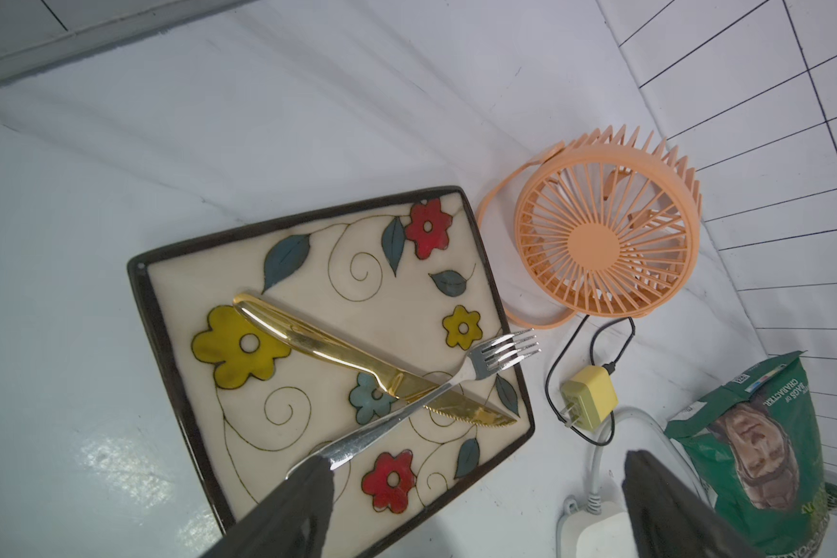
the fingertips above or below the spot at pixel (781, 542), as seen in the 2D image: Above.
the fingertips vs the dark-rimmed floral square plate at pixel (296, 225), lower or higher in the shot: Lower.
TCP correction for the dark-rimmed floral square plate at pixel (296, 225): Left: 105 millimeters, up: 23 millimeters.
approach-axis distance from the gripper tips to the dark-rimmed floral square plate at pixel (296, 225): 141 millimeters.
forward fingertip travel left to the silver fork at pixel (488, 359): 150 millimeters.
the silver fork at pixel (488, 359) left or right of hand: Right.
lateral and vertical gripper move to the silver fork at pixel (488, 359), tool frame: Right: 26 millimeters, down: 89 millimeters.
